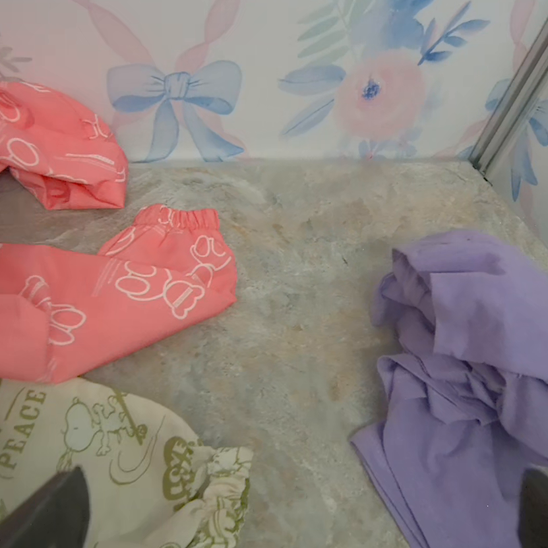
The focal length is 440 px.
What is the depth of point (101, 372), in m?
0.326
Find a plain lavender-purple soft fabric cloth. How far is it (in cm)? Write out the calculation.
Location: (504, 365)
Endpoints: (401, 530), (540, 270)
Apparent size = √((540 - 401)² + (530 - 270)²) = 295 px
Real size ≈ 20.9 cm
Distance from the camera = focal length × real size / apparent size = 440 × 20.9 / 295 = 31.2 cm
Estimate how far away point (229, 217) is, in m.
0.471
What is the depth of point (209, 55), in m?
0.473
